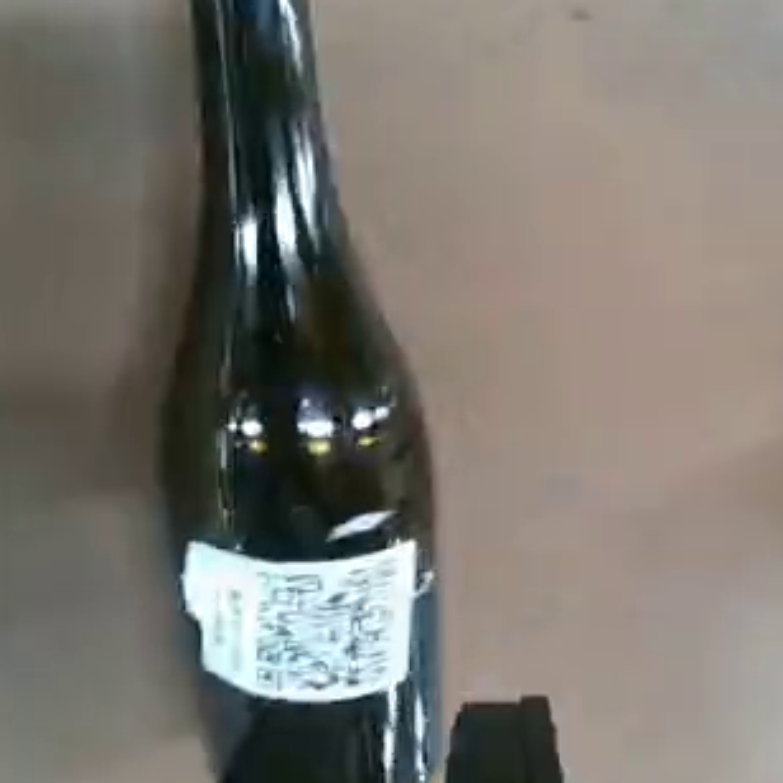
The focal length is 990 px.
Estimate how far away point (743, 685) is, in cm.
53.7
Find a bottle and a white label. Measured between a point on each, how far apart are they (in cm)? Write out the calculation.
Bottle: at (293, 433), depth ≈ 27.4 cm
White label: at (293, 631), depth ≈ 28.5 cm
Gap across the image ≈ 5.7 cm
Depth gap = 28.5 - 27.4 = 1.1 cm
Distance = √(gap across the image² + depth gap²) = √(5.7² + 1.1²) = 5.8 cm
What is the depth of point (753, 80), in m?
0.372
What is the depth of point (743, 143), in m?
0.382
